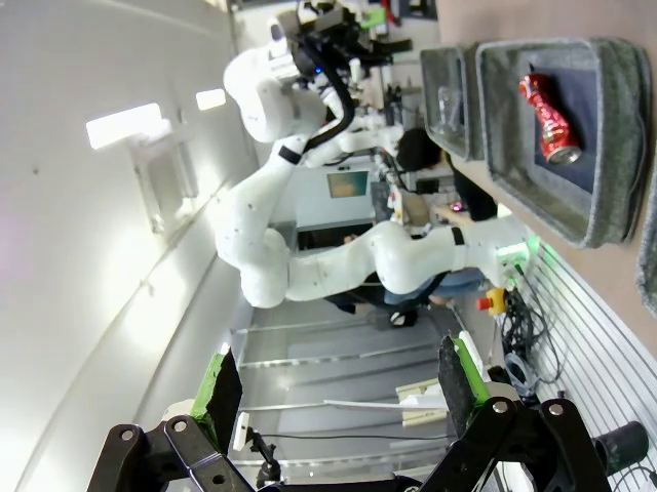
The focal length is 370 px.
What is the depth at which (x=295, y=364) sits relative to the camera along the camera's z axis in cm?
393.1

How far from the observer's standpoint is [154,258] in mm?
2615

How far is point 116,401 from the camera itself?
1.91 m

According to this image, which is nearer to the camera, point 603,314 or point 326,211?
point 603,314

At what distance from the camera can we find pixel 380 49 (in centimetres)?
51.6

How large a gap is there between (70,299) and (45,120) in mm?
981

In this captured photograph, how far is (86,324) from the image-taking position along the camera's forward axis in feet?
5.84

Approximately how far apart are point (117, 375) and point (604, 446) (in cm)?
234.9

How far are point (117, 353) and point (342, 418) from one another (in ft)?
7.32

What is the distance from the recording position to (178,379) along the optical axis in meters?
2.65

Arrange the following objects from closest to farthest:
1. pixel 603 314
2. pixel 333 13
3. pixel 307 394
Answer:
pixel 333 13 → pixel 603 314 → pixel 307 394

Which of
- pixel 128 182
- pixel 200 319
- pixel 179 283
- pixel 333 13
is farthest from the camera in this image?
pixel 200 319

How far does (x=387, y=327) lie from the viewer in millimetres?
4285

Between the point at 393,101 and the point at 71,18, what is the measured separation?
2154 millimetres

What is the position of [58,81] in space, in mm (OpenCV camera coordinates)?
(-1524, -998, 1579)

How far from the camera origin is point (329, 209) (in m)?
4.76

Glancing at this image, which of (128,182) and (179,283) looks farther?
(179,283)

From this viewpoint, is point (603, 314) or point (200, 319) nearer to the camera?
point (603, 314)

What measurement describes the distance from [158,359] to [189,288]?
2.580 ft

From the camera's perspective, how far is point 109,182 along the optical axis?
2122 millimetres

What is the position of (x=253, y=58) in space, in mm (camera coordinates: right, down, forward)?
(-124, -339, 575)

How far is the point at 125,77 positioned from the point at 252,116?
2.42 meters

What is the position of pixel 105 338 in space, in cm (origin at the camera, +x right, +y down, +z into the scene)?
(-129.8, 48.9, 191.7)
